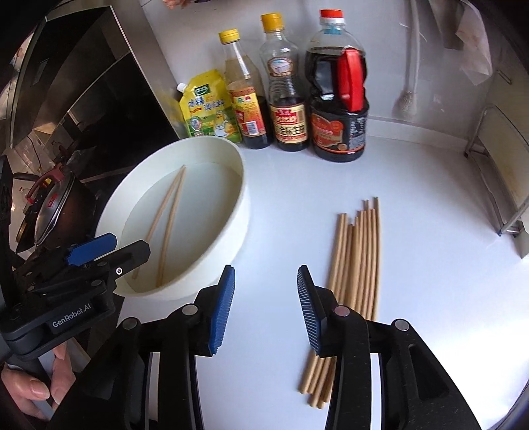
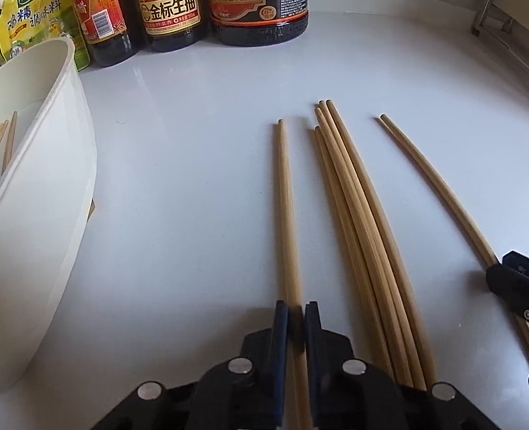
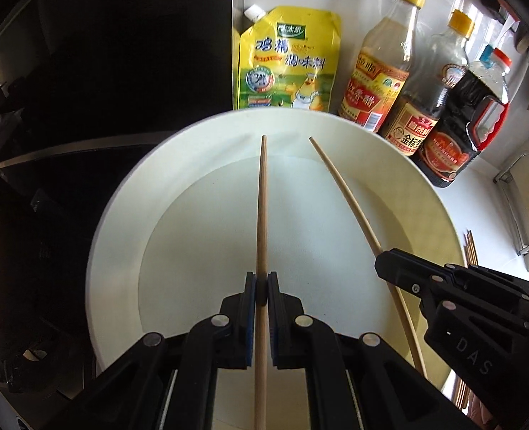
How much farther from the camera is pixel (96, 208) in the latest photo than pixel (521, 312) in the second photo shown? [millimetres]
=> 115 millimeters.
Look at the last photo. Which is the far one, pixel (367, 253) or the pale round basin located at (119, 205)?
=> Pixel (367, 253).
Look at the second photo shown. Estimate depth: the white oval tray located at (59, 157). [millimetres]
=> About 110 millimeters.
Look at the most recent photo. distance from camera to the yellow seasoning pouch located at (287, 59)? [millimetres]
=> About 224 millimeters.
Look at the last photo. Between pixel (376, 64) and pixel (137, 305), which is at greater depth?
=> Pixel (376, 64).
